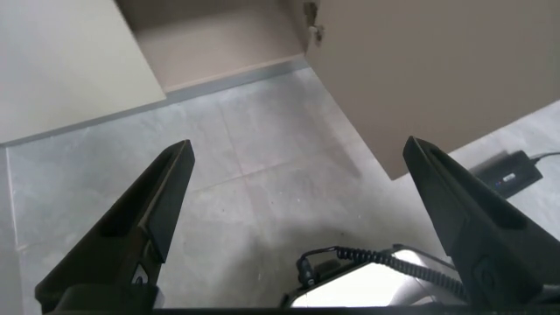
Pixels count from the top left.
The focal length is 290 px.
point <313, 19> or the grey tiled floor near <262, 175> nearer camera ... point <313, 19>
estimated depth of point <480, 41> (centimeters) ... 33.7
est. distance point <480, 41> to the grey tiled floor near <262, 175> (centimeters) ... 54.4
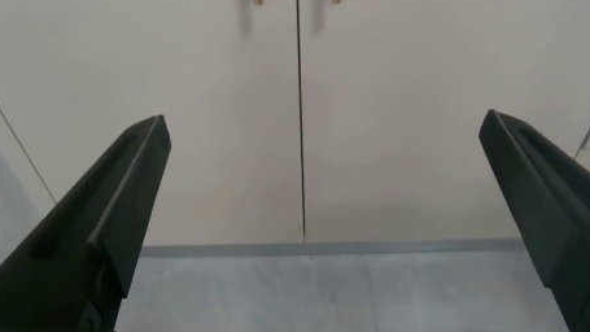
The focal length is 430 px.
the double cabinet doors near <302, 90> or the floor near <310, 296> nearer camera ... double cabinet doors
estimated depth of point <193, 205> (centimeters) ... 62.8
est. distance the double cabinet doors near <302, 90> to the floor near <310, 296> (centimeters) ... 42.2
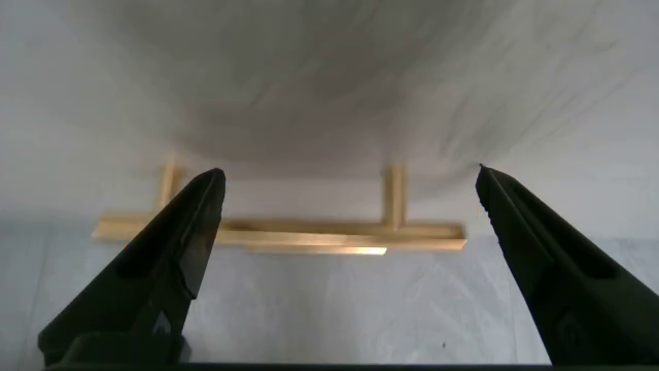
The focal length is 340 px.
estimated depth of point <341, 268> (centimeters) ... 50.4
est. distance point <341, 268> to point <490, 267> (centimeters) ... 22.0
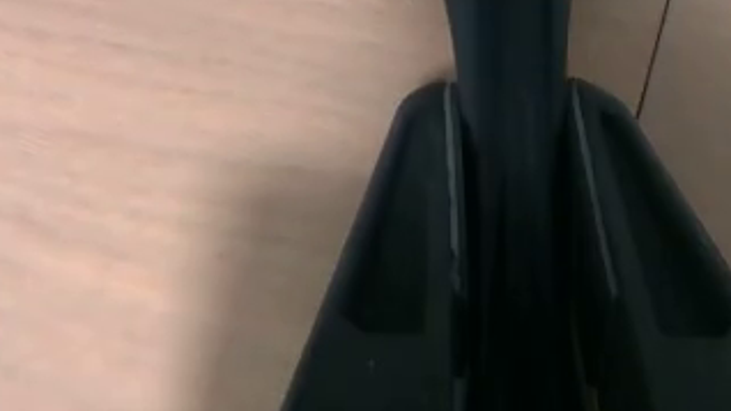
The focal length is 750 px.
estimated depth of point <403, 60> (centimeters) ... 13.2
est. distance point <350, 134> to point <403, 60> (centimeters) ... 1.6
